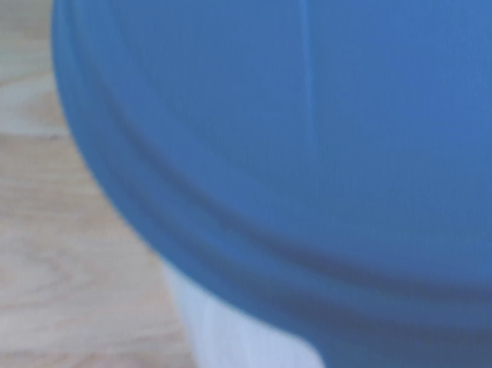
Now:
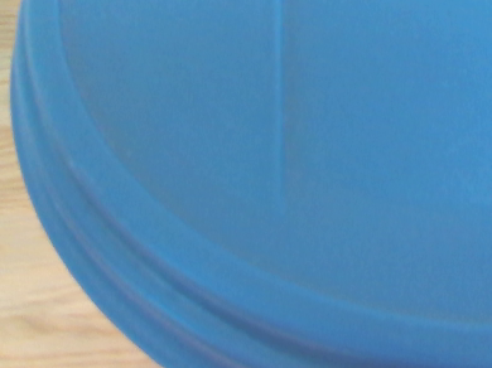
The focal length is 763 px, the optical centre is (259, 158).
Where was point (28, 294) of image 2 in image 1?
[137, 329]
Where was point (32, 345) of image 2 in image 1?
out of view
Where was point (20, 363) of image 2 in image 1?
out of view
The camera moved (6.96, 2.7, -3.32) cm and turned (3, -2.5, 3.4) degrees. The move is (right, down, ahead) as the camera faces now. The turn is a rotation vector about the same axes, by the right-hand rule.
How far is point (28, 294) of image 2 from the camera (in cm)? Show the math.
In image 1: (137, 329)
Lens distortion: small
With the camera's turn undone = (137, 329) rotated by (-3, 2.5, -3.4) degrees = (181, 376)
Disparity in x = 181 − 28 = 153 px
Pixels from centre = 181 − 259 = -78 px
Depth = (focal length × move right − pixels from centre × move ahead) ÷ disparity = (763 × 6.96 − (-78) × (-3.32)) ÷ 153 = (5310.48 − 258.96) ÷ 153 = 5051.52 ÷ 153 = 33.0 cm
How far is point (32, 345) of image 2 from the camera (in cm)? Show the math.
In image 1: out of view, so can't triangulate
Depth by eye ≈ 32.1 cm
